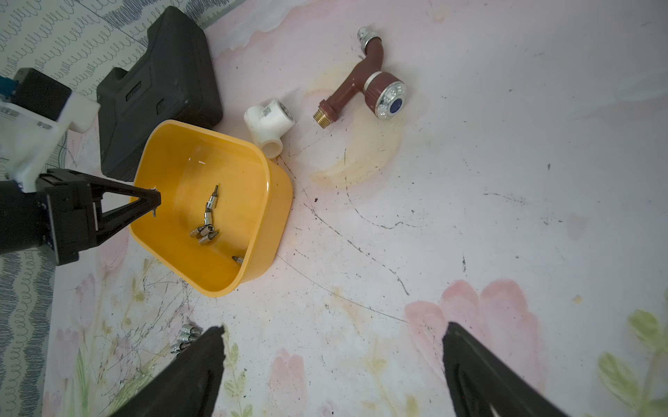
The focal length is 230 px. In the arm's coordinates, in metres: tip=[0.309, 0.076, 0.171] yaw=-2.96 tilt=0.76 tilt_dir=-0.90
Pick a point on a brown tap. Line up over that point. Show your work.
Brown tap: at (381, 87)
Where the gripper would land: (395, 287)
Offset right in the image ≈ 0.002 m
Offset up in the image ≈ 0.181 m
Image right, in the arm's axes = (cos(yaw), sin(yaw)) = (cos(-2.96), sin(-2.96)) = (-0.984, -0.181)
Image up, in the arm's axes = (-sin(yaw), cos(yaw)) = (0.181, -0.984)
Move = offset right · image right + offset up · image up = 0.002 · (-0.984, -0.181) + 0.181 · (0.181, -0.984) = (0.031, -0.178) m
Goal = tip + move = (0.309, 0.076) + (0.031, -0.178) = (0.340, -0.102) m
Distance to move = √(0.031² + (-0.178)²) = 0.181 m
Lined up already (within 0.02 m)? 0.181 ≥ 0.02, so no
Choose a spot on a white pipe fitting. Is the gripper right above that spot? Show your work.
White pipe fitting: at (270, 120)
Where the gripper would land: (395, 287)
Offset right in the image ≈ -0.136 m
Offset up in the image ≈ 0.179 m
Image right, in the arm's axes = (cos(yaw), sin(yaw)) = (cos(-2.96), sin(-2.96)) = (-0.984, -0.181)
Image up, in the arm's axes = (-sin(yaw), cos(yaw)) = (0.181, -0.984)
Move = offset right · image right + offset up · image up = -0.136 · (-0.984, -0.181) + 0.179 · (0.181, -0.984) = (0.166, -0.152) m
Goal = tip + move = (0.309, 0.076) + (0.166, -0.152) = (0.475, -0.076) m
Distance to move = √(0.166² + (-0.152)²) = 0.225 m
Lined up (within 0.02 m)? 0.225 ≥ 0.02, so no
